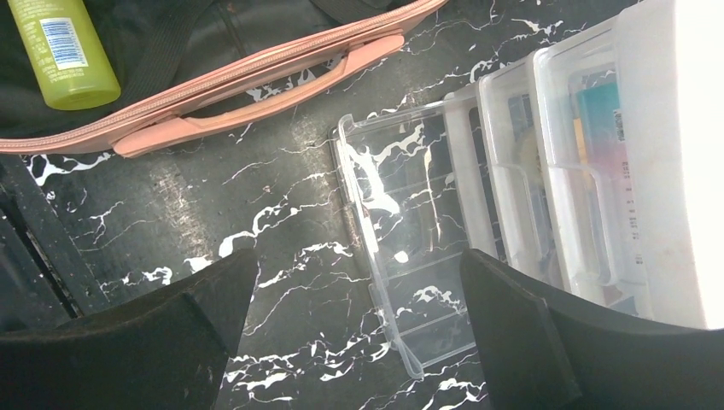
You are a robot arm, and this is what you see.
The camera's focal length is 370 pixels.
1. What's the remaining forward stroke to the yellow-green bottle? Give it in millimeters.
~169 millimetres.
2. Work out how far left or right the yellow-green bottle is from the claw. Give it in millimeters.
Left by 205 millimetres.
